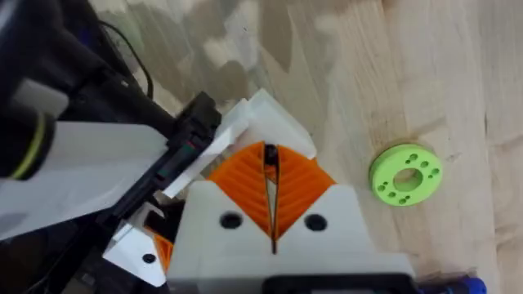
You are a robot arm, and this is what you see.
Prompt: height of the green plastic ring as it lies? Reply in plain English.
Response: The green plastic ring rises 0.021 m from the table.

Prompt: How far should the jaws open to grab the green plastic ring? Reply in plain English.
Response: The width across the green plastic ring works out to 0.088 m.

